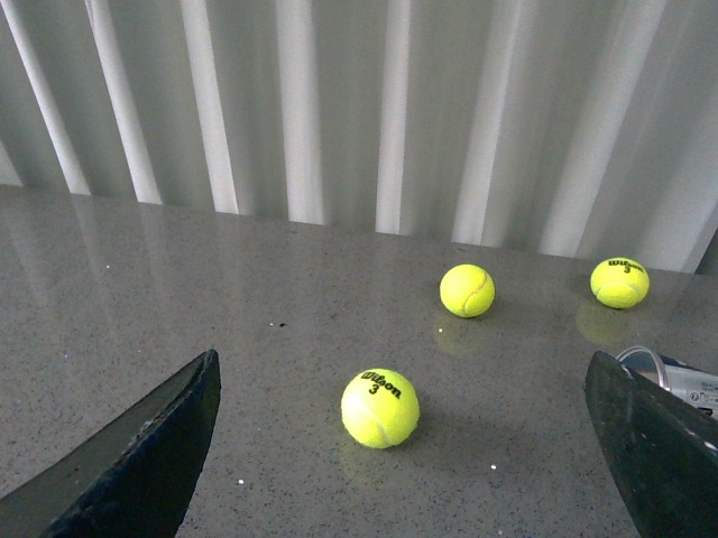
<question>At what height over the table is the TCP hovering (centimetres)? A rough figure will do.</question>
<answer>The drop is 26 cm.</answer>
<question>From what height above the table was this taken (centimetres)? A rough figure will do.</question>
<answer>It's 33 cm up.</answer>
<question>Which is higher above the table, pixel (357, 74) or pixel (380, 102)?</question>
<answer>Pixel (357, 74) is higher.</answer>
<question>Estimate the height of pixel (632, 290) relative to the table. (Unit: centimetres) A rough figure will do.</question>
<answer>It's 4 cm up.</answer>
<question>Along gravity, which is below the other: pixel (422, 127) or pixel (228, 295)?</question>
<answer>It's pixel (228, 295).</answer>
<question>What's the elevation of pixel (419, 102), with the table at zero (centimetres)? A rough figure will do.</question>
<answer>It's 22 cm up.</answer>
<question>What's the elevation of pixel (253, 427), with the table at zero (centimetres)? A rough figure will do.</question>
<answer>It's 0 cm up.</answer>
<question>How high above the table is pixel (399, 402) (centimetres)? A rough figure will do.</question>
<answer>It's 5 cm up.</answer>
